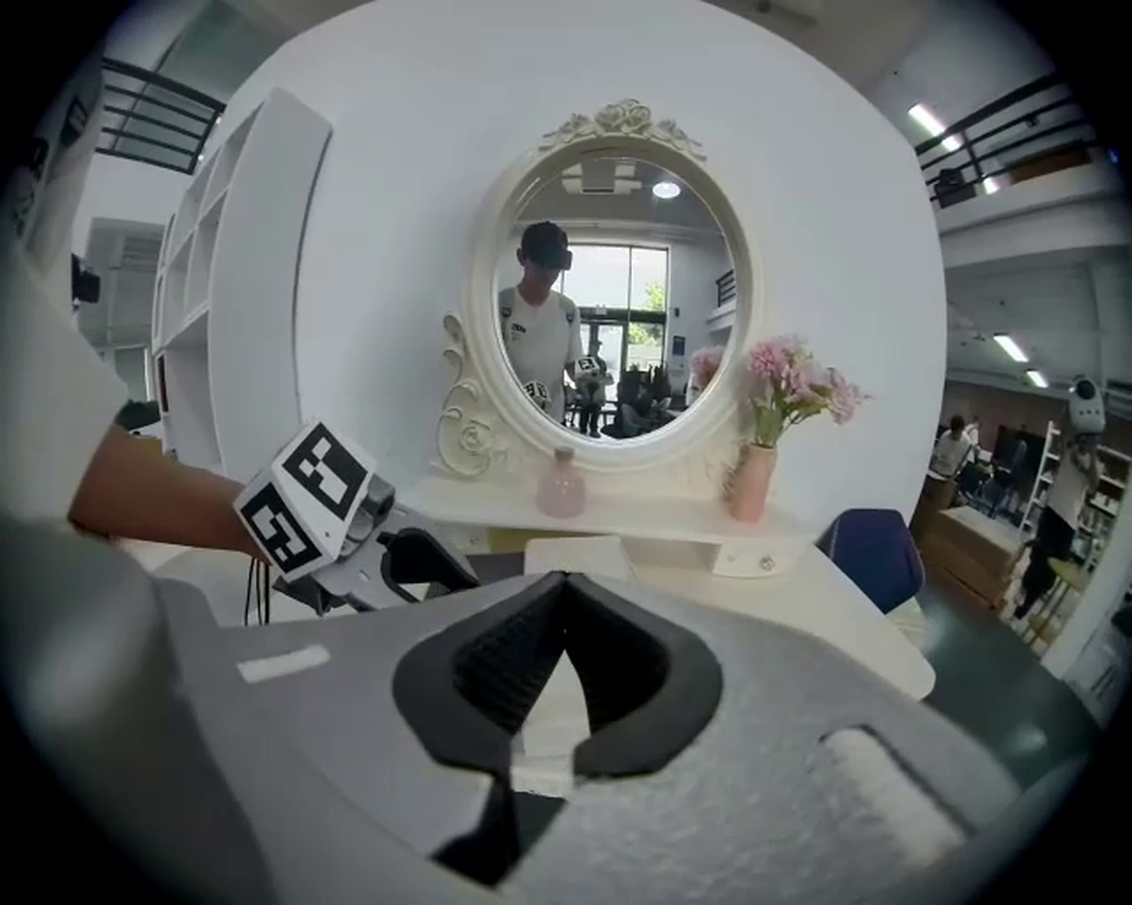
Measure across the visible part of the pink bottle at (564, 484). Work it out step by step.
Actual span ≈ 7.1 cm
Endpoints: (541, 480), (585, 489)
Span in the image = √((585 − 541)² + (489 − 480)²) = 45 px
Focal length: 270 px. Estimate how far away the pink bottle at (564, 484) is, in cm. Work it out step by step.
Distance = focal length × actual span ÷ span in the image = 270 × 7.1 ÷ 45 = 42.6 cm
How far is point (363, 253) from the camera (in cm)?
43.4
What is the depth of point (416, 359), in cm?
48.0
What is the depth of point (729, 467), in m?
0.45
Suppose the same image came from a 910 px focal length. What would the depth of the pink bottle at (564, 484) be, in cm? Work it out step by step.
Distance = focal length × actual span ÷ span in the image = 910 × 7.1 ÷ 45 = 143.6 cm
